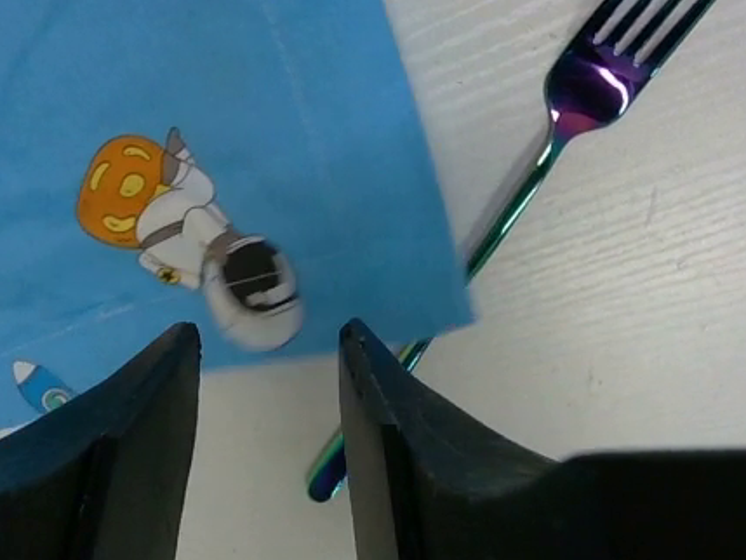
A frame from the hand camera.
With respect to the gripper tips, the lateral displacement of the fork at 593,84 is 88 millimeters right.
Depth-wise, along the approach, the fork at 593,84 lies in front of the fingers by 72 millimeters.
